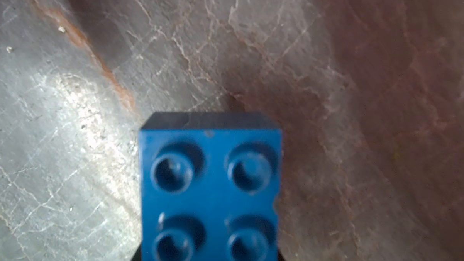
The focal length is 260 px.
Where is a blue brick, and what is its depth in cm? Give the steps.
Location: (209, 157)
Edge pixels: (141, 191), (278, 191)
Span in the image = 278 - 141 = 137 px
Actual span ≈ 3.1 cm
Distance = focal length * actual span / span in the image = 260 * 3.1 / 137 = 5.9 cm
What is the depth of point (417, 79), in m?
0.116
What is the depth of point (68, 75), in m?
0.115
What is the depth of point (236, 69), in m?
0.115
